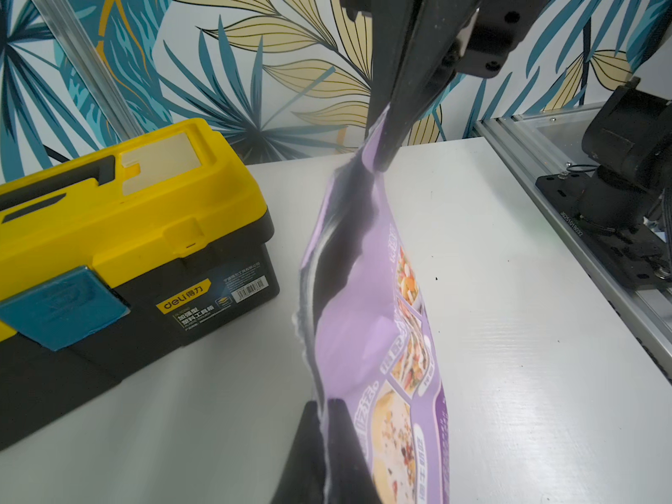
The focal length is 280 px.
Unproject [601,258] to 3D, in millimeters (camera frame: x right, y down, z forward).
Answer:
(316, 7, 350)

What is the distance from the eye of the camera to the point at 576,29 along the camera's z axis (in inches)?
20.21

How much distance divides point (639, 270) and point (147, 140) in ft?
1.84

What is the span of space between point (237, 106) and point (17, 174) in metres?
0.37

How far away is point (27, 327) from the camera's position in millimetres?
208

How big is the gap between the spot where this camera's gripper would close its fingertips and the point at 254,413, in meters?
0.22

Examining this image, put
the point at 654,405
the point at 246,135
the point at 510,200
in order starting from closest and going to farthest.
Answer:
the point at 654,405, the point at 510,200, the point at 246,135

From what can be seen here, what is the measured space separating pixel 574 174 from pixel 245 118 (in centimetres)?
60.1

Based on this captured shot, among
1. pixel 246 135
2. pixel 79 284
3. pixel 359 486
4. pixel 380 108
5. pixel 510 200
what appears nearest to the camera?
pixel 359 486

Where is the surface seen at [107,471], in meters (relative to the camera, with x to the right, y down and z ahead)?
(-0.215, 0.193, 0.256)

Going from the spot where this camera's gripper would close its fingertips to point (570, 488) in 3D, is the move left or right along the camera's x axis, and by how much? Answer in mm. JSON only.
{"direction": "right", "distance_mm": 181}

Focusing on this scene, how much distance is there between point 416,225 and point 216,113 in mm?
471

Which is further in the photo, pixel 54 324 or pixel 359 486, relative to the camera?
pixel 54 324

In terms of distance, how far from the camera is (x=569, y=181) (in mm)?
440

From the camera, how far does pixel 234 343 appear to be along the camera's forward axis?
13.03 inches

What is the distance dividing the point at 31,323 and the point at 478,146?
662 millimetres

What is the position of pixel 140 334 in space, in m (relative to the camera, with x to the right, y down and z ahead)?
(-0.203, 0.080, 0.283)

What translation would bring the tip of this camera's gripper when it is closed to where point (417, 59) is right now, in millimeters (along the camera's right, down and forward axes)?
(39, -128, 28)

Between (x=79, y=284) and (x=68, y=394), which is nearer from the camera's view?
(x=79, y=284)

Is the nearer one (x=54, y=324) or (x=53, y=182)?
(x=54, y=324)

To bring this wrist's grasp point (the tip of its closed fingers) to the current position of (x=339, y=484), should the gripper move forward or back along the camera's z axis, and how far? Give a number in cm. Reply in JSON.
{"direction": "back", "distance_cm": 3.4}

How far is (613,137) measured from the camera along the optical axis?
0.996 ft

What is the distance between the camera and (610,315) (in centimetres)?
31.0

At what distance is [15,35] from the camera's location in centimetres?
40.1

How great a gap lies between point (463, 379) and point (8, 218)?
0.43 m

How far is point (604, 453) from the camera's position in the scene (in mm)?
235

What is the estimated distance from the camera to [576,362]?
0.926 feet
